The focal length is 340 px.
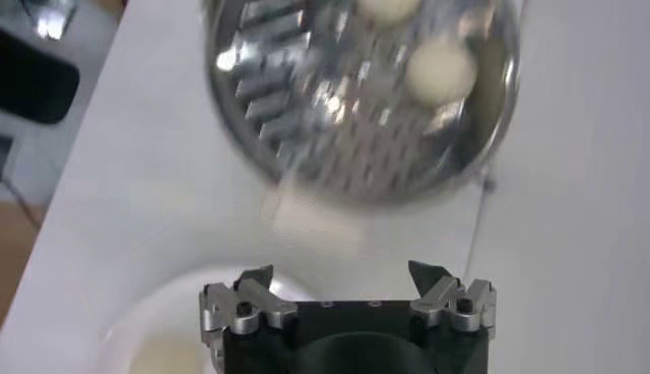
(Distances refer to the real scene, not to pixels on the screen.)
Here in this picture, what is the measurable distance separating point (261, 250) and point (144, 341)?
0.572 ft

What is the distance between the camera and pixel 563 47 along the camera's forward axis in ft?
1.871

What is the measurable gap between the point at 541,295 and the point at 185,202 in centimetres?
55.8

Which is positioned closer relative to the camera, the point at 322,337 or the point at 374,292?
the point at 322,337

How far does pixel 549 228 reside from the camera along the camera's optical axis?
0.551 m

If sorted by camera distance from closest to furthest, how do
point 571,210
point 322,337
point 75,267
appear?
point 322,337 < point 75,267 < point 571,210

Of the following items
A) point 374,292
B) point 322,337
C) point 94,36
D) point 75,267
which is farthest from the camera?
point 94,36

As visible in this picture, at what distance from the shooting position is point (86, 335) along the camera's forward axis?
15.39 inches

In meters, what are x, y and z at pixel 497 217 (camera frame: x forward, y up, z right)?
(0.535, -0.043, 0.269)

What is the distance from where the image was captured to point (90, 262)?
39.6 cm

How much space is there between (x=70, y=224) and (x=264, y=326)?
1.205 ft

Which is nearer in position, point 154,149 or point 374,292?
point 154,149

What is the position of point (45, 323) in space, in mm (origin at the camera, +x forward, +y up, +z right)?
(381, -151, -323)

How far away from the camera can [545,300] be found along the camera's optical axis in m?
0.542

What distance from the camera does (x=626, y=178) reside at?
1.966ft

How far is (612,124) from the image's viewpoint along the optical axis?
0.598m

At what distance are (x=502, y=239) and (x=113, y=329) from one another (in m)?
0.552

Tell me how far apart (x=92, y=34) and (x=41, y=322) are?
0.899 meters

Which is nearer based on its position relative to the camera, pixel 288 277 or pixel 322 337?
pixel 322 337

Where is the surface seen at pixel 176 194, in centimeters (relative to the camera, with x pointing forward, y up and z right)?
(42.4, -0.5, -19.3)

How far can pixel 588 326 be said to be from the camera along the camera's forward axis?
22.21 inches

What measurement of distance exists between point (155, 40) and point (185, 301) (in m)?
0.334

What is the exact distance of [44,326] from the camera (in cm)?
38.1
